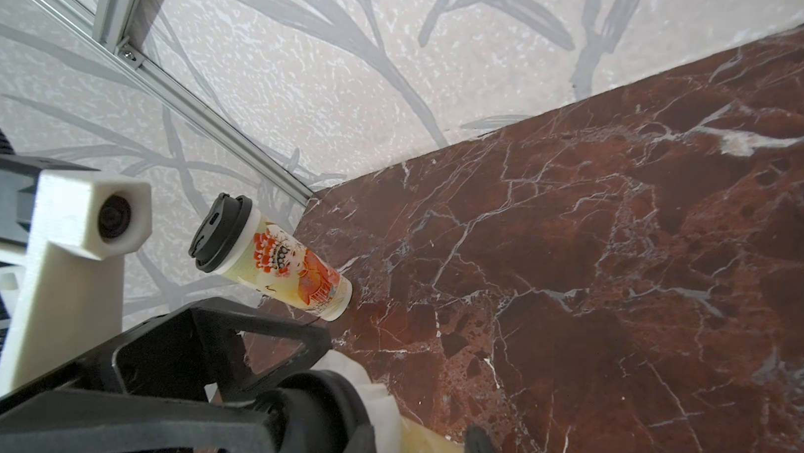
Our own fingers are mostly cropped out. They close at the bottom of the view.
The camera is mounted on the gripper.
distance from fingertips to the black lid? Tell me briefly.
Estimated at 0.328 m.
